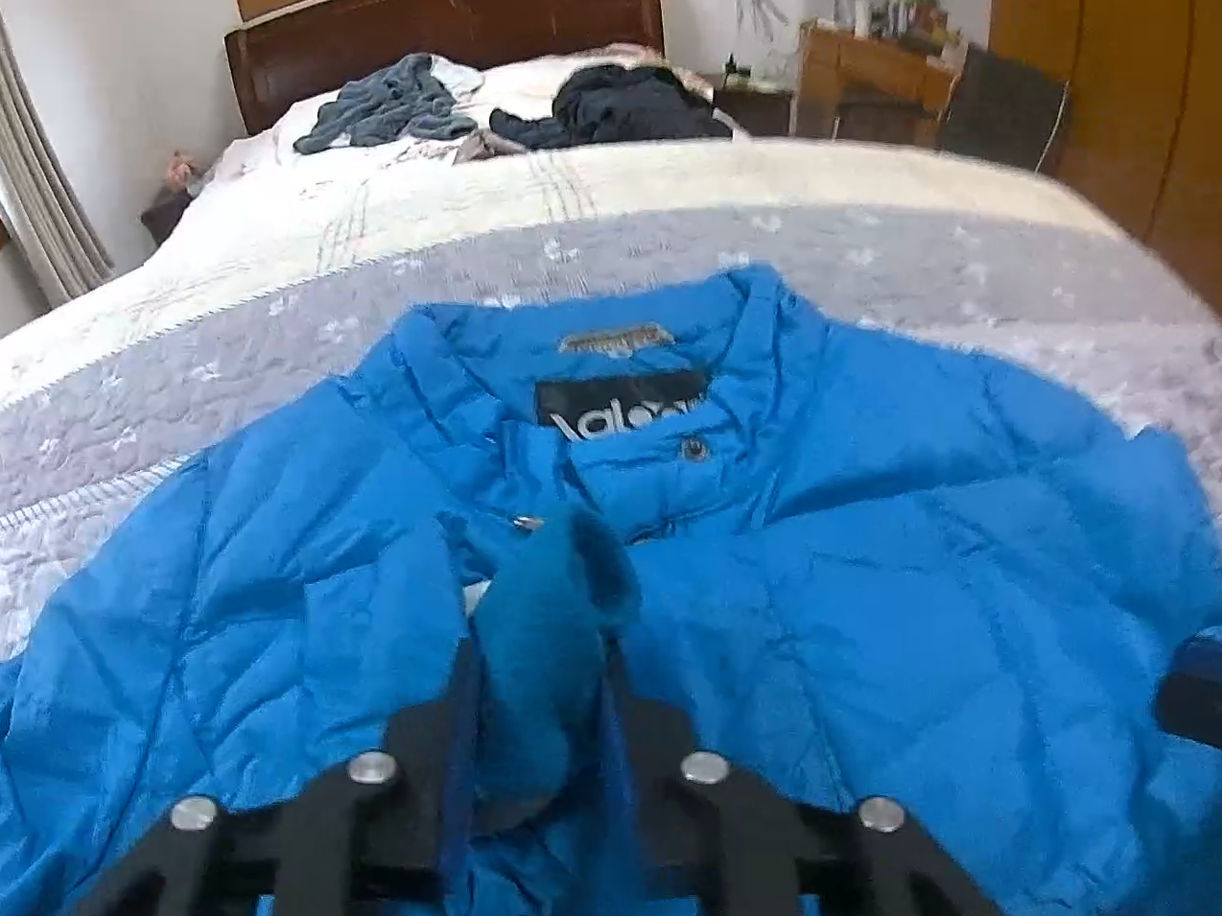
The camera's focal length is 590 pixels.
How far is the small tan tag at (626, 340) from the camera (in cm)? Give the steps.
Actual span ≈ 4.8 cm
Endpoints: (560, 351), (672, 334)
Span in pixels = √((672 - 560)² + (351 - 334)²) = 113 px
Depth = focal length · actual span / span in pixels = 590 · 4.8 / 113 = 25.1 cm
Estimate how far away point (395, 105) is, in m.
1.599
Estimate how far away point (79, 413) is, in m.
0.301
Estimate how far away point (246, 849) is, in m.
0.063
